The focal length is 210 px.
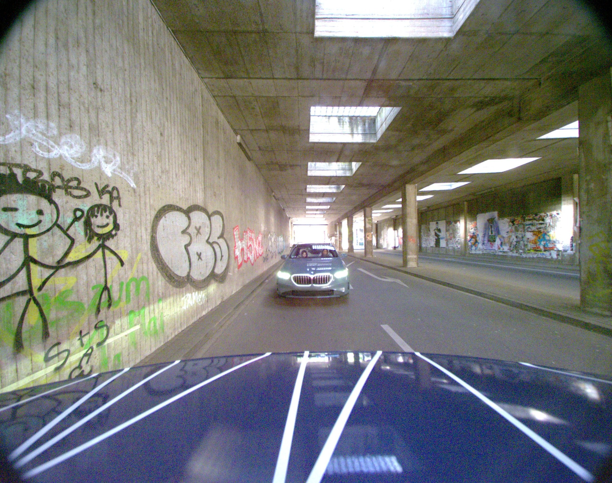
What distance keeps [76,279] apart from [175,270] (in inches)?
59.7

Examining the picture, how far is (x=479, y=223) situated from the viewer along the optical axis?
16.5m

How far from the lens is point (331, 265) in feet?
19.9

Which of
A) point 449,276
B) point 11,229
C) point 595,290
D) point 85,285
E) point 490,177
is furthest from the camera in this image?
point 490,177

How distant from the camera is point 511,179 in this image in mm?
12399

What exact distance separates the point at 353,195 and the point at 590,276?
12412mm

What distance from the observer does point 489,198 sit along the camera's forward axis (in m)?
15.5

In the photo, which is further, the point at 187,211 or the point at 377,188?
the point at 377,188

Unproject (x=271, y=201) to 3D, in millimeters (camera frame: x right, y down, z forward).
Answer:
(-2316, -2757, 13873)

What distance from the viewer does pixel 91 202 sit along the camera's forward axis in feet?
7.07

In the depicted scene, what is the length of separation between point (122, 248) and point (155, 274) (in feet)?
2.18

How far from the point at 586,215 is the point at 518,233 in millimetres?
12762

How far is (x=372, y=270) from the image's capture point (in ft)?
37.9

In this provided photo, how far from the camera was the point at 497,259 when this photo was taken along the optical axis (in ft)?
49.2

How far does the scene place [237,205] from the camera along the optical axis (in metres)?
6.80

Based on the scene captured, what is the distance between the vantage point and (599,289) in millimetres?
3622

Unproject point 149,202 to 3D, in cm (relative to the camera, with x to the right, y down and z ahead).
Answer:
(-219, -57, 298)

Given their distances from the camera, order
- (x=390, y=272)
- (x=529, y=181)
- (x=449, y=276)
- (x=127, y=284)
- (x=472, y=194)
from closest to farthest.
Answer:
(x=127, y=284)
(x=449, y=276)
(x=390, y=272)
(x=529, y=181)
(x=472, y=194)

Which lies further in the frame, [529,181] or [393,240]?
[393,240]

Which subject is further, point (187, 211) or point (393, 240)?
point (393, 240)

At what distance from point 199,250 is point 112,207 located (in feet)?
6.79

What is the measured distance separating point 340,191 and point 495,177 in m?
8.54

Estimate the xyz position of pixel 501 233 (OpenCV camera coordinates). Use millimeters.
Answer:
(13245, -721, 14617)
